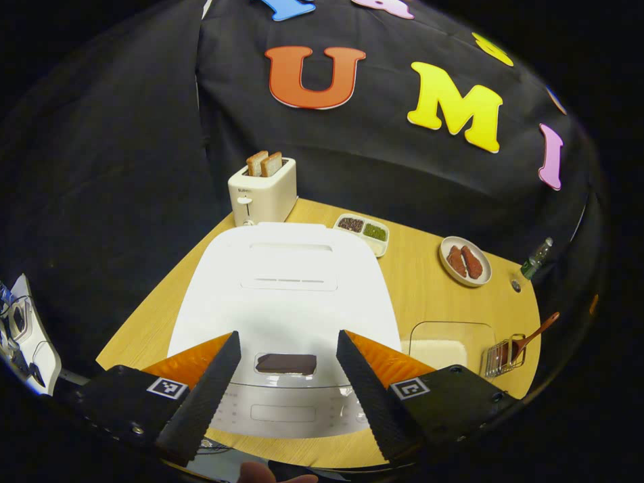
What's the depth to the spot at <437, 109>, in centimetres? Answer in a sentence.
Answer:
The z-distance from the camera to the spot at <437, 109> is 46.3 centimetres.
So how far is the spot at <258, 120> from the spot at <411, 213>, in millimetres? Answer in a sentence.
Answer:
Between the spot at <258, 120> and the spot at <411, 213>, the distance is 632 millimetres.
